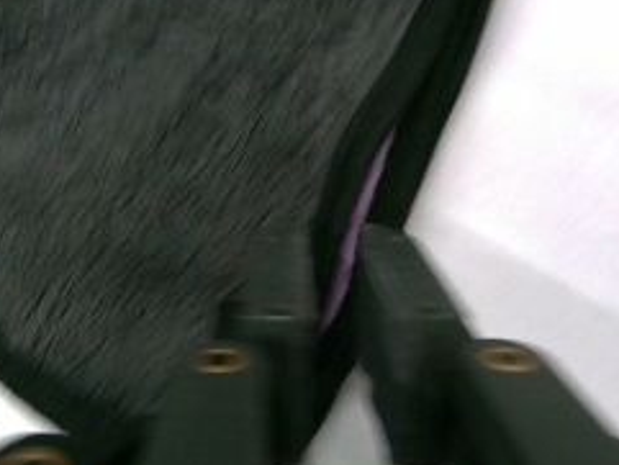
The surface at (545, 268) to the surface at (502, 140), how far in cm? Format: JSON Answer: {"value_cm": 3.5}
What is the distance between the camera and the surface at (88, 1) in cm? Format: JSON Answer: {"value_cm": 16.6}
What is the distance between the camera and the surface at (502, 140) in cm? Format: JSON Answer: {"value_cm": 14.4}
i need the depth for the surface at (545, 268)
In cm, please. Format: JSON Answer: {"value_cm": 12.9}
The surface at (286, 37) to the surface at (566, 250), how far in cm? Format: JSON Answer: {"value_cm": 8.7}
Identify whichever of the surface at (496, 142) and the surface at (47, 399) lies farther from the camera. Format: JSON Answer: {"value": "surface at (496, 142)"}
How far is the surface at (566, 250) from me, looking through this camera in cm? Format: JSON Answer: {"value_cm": 13.0}
